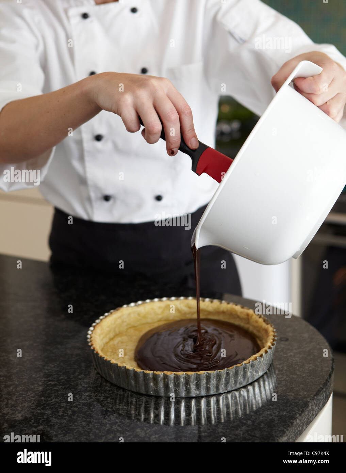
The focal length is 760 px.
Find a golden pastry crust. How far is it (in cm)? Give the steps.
Pixel: (161, 312)
Endpoints: (90, 335), (266, 320)
Size in the image = √((266 − 90)² + (335 − 320)²) = 177 px
Physical size ≈ 26.1 cm
Depth = focal length × physical size ÷ size in the image = 760 × 26.1 ÷ 177 = 112.1 cm
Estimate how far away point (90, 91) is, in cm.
104.4
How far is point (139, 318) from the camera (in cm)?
114.7
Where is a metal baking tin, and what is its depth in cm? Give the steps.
Pixel: (183, 379)
Endpoints: (95, 366), (264, 372)
Size in the image = √((264 − 95)² + (372 − 366)²) = 169 px
Physical size ≈ 21.4 cm
Depth = focal length × physical size ÷ size in the image = 760 × 21.4 ÷ 169 = 96.2 cm
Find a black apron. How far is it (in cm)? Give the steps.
Pixel: (141, 252)
Endpoints: (50, 234), (236, 269)
Size in the image = √((236 − 50)² + (269 − 234)²) = 189 px
Physical size ≈ 36.2 cm
Depth = focal length × physical size ÷ size in the image = 760 × 36.2 ÷ 189 = 145.6 cm
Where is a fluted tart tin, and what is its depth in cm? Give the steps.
Pixel: (180, 378)
Endpoints: (89, 345), (274, 349)
Size in the image = √((274 − 89)² + (349 − 345)²) = 185 px
Physical size ≈ 24.3 cm
Depth = focal length × physical size ÷ size in the image = 760 × 24.3 ÷ 185 = 99.8 cm
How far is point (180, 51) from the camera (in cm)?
142.5
